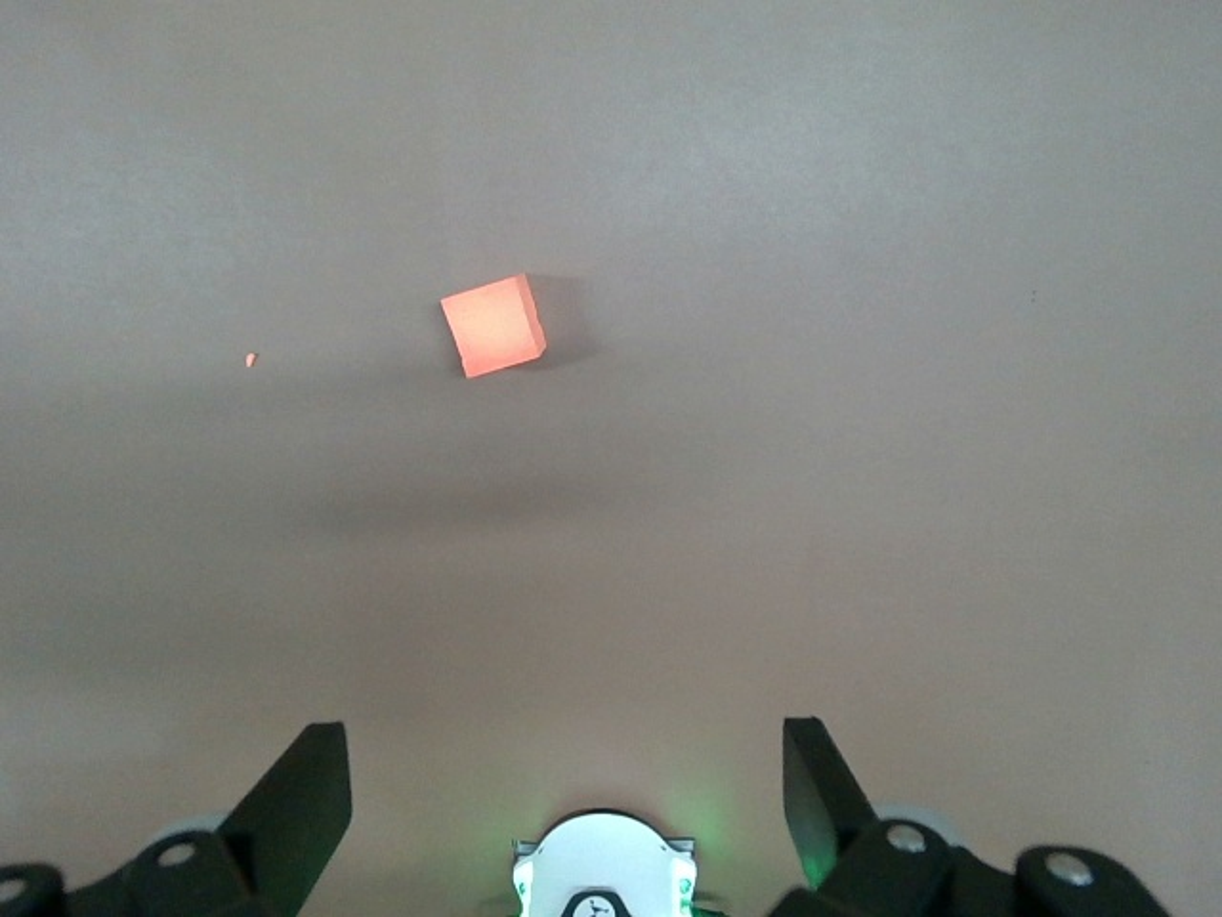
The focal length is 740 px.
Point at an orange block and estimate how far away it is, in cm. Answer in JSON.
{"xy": [493, 319], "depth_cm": 55.3}
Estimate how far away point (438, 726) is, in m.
0.737
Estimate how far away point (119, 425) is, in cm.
65.6
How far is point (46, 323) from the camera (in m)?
0.631
